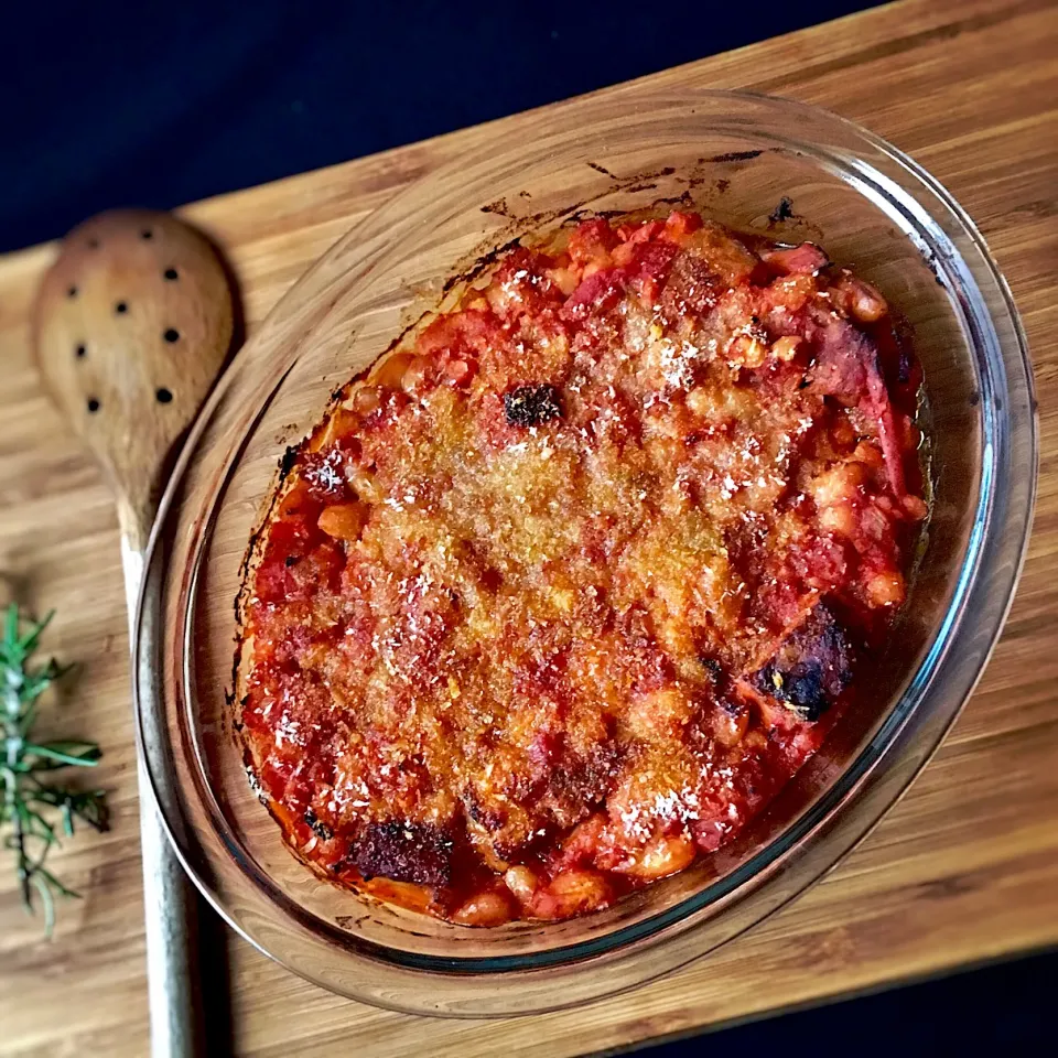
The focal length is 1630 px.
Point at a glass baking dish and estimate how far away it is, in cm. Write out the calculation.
Location: (412, 281)
Endpoints: (240, 929), (915, 169)
Span in the image = sqrt((915 - 240)^2 + (929 - 169)^2) = 1016 px
Actual span: about 27.5 cm
Depth = focal length * actual span / span in the image = 1630 * 27.5 / 1016 = 44.1 cm
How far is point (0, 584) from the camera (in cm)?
50.2
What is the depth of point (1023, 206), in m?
0.45
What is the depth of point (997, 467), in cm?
42.8
